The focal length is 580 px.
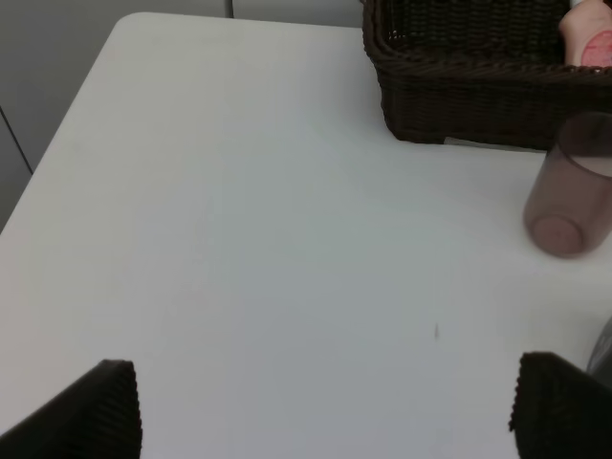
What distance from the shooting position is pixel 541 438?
111 mm

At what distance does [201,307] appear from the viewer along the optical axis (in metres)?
0.423

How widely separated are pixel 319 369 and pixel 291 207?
148 mm

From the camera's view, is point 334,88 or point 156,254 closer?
point 156,254

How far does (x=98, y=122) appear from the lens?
21.26 inches

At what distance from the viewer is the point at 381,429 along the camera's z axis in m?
0.370

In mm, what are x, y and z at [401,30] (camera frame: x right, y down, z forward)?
(94, -212, 607)

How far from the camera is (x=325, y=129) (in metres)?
0.547

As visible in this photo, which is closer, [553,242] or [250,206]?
[553,242]

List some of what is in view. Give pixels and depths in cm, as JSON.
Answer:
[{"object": "dark basket", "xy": [478, 76], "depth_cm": 44.9}, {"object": "cup", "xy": [570, 196], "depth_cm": 40.8}]

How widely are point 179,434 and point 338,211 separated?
0.214 m

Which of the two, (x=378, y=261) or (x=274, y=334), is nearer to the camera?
(x=274, y=334)

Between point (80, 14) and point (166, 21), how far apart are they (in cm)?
11.1

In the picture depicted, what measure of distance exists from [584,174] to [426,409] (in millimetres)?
188

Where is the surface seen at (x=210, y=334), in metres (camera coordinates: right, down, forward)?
(-0.070, 0.071, 0.410)

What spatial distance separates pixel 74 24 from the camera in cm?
68.3

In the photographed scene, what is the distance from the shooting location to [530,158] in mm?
529

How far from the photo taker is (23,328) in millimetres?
408
